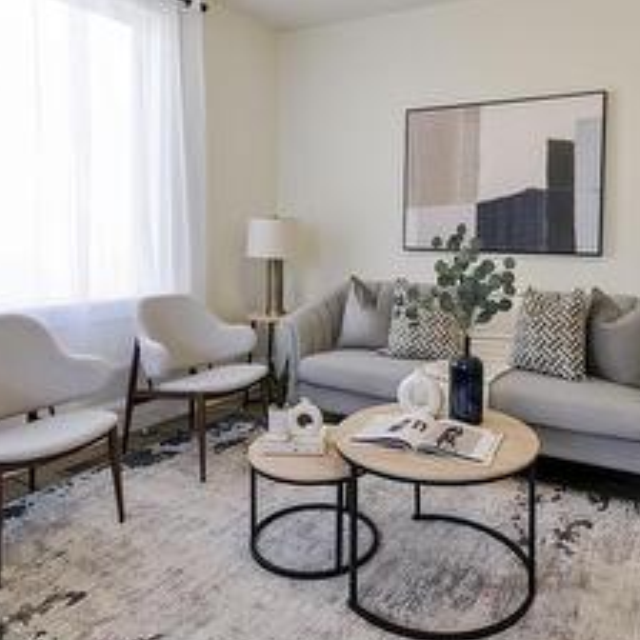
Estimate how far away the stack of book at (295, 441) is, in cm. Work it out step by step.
Opposite edges: (254, 446), (326, 439)
Real size ~ 26.1 cm
Apparent size = sqrt((326 - 254)**2 + (446 - 439)**2) = 72 px
Focal length ~ 600 px
Depth = focal length * real size / apparent size = 600 * 26.1 / 72 = 217.5 cm
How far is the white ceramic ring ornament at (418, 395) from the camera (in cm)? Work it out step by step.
Opposite edges: (396, 392), (446, 392)
Real size ~ 19.3 cm
Apparent size = 446 - 396 = 50 px
Depth = focal length * real size / apparent size = 600 * 19.3 / 50 = 231.6 cm
